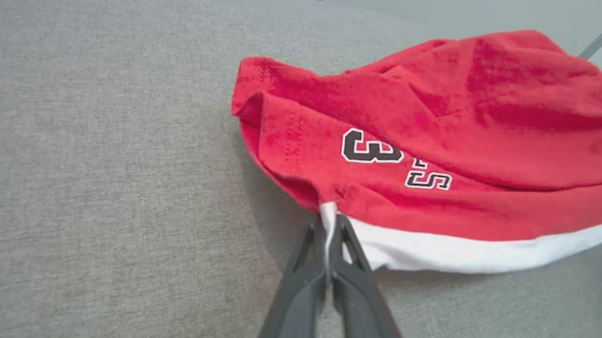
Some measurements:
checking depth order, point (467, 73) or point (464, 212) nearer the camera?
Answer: Point (464, 212) is nearer.
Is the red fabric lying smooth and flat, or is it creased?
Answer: The red fabric is creased and loosely folded over itself.
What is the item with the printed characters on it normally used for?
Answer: Wearing as clothing
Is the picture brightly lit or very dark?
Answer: Brightly lit
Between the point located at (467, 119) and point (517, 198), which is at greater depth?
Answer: The point located at (467, 119), I'd say.
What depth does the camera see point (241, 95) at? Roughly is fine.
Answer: I'd say 16 cm.
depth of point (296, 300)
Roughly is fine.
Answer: Approximately 7 cm.
